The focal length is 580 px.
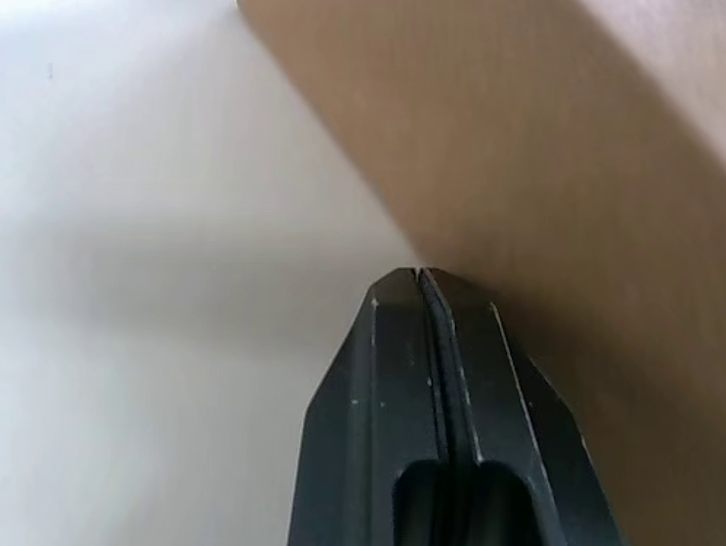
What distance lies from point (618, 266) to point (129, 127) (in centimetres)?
9.4

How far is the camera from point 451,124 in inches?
3.07

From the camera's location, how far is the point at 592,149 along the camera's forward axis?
6.1 centimetres

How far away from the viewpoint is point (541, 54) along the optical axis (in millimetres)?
62

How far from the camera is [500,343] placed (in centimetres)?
6.7

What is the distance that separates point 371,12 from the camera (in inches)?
3.27

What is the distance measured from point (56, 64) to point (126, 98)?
0.017 m

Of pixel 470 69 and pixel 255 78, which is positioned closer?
pixel 470 69

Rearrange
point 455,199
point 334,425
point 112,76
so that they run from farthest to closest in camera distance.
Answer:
point 112,76 → point 455,199 → point 334,425

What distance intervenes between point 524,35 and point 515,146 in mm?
13

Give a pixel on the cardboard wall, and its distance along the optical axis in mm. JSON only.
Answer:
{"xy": [611, 191], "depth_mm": 61}

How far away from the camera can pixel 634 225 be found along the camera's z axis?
6.0cm

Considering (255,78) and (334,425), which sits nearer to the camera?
(334,425)

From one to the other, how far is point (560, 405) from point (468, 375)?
0.011 meters

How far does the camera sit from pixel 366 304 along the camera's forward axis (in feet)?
0.242

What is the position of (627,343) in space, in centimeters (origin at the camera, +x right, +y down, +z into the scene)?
(3.1, 0.8, 6.8)

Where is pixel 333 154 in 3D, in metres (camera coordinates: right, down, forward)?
(-0.006, -0.024, 0.116)

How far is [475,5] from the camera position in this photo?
66 millimetres
